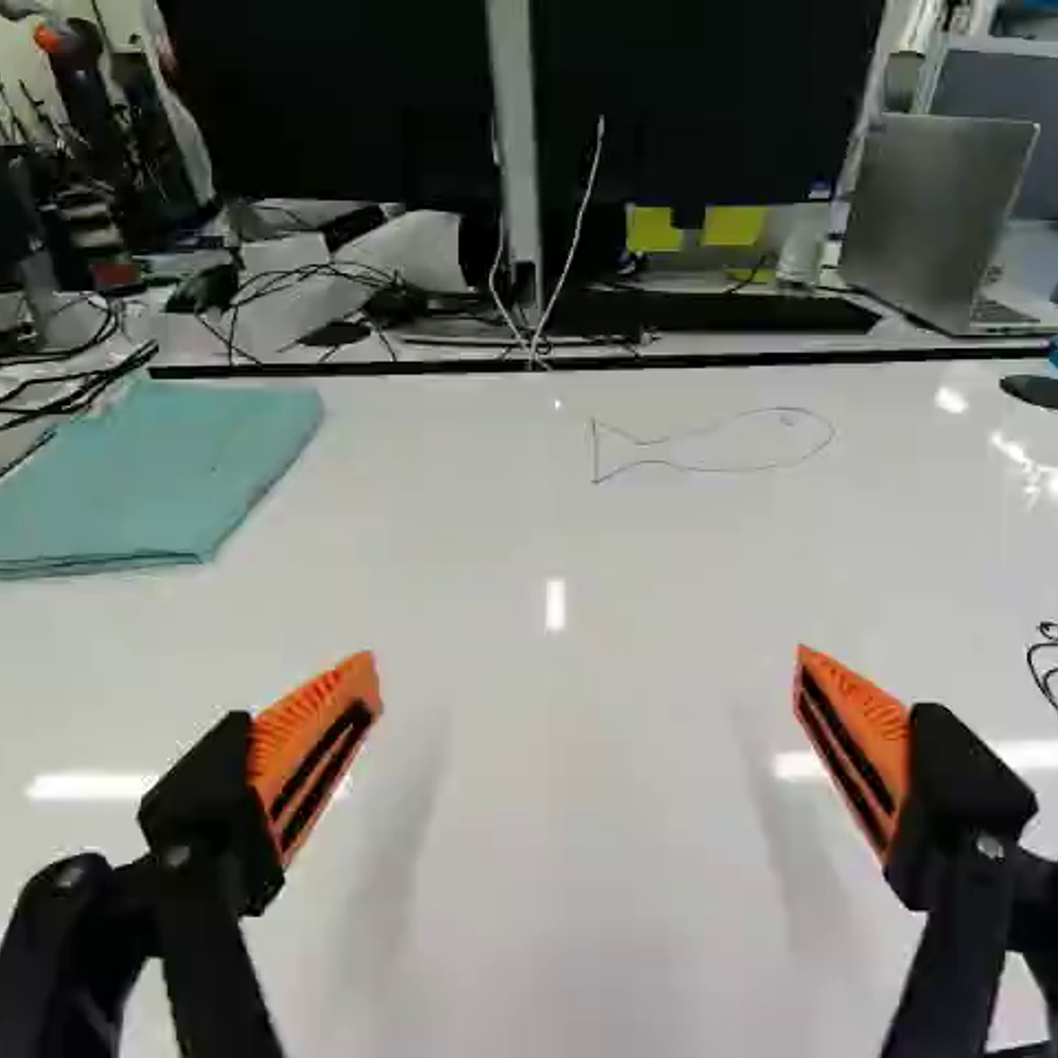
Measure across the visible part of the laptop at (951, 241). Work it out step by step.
Actual size ≈ 26.2 cm
Endpoints: (951, 117), (951, 333)
Size in the image = 333 − 117 = 216 px
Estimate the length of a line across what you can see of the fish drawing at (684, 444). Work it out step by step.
Actual size ≈ 23.3 cm
Endpoints: (594, 451), (833, 434)
Size in the image = √((833 − 594)² + (451 − 434)²) = 240 px
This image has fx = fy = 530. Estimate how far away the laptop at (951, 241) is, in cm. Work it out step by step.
Depth = focal length × actual size / size in the image = 530 × 26.2 / 216 = 64.3 cm
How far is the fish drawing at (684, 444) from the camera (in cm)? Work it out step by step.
Depth = focal length × actual size / size in the image = 530 × 23.3 / 240 = 51.5 cm
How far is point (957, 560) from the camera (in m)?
0.365
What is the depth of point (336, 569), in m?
0.354
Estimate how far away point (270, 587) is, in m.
0.342
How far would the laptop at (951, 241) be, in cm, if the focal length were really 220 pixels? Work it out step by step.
Depth = focal length × actual size / size in the image = 220 × 26.2 / 216 = 26.7 cm
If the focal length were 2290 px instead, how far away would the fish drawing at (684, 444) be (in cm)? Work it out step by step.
Depth = focal length × actual size / size in the image = 2290 × 23.3 / 240 = 222.3 cm
